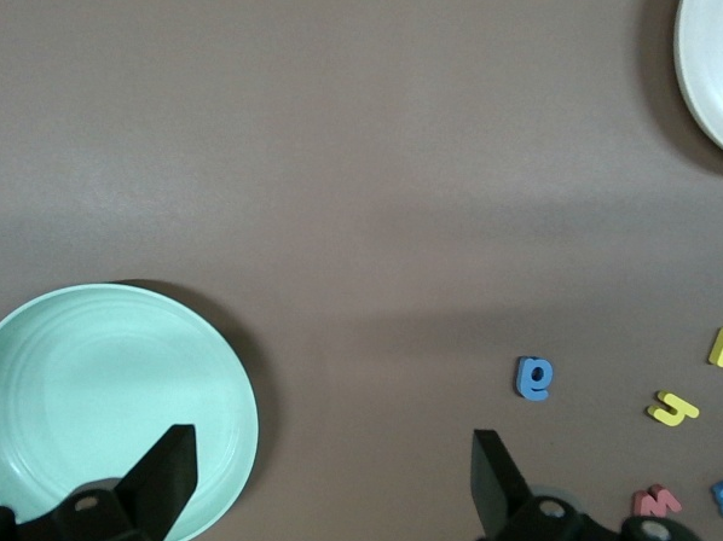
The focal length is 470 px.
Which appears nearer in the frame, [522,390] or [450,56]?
[450,56]

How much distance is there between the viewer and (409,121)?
0.331m

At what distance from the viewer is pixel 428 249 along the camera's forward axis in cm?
34.4

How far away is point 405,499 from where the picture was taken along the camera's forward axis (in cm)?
36.9

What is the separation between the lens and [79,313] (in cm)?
32.8

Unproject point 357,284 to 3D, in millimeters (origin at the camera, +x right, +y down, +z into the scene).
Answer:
(-3, 10, 344)

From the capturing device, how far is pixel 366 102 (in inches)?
12.91

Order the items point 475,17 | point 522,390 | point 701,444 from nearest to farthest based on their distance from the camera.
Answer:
point 475,17 → point 522,390 → point 701,444

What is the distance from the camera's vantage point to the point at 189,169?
0.327 metres

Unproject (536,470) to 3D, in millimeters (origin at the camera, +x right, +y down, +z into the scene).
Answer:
(140, 161, 372)

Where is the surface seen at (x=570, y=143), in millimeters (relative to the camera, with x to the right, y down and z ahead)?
(152, -93, 340)

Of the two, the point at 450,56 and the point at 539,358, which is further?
the point at 539,358

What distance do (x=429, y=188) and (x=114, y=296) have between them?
23.3 centimetres

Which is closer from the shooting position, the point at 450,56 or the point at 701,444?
the point at 450,56

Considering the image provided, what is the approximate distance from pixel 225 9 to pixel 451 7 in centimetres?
15.5

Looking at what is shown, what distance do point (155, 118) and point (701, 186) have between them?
1.319 feet

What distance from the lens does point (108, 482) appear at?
34.0 centimetres

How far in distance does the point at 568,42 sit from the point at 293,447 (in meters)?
0.360

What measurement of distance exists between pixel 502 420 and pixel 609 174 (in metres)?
0.204

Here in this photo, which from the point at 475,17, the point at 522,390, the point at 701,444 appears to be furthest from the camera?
the point at 701,444

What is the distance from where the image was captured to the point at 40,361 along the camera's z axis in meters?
0.334

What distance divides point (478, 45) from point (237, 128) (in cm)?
17.8

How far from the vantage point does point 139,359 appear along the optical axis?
1.108 ft
